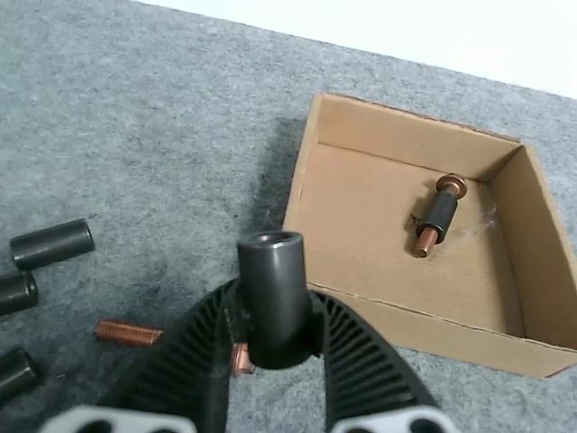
I need to know which of the spot at (335,409) and the spot at (397,193) is farther from the camera.
[A] the spot at (335,409)
[B] the spot at (397,193)
-> B
I need to know which of the spot at (151,407) and the spot at (244,415) is farther from the camera.
[A] the spot at (244,415)
[B] the spot at (151,407)
-> A
I need to know which of the spot at (358,102) and the spot at (504,360) is farther from the camera.
[A] the spot at (504,360)
[B] the spot at (358,102)
-> B
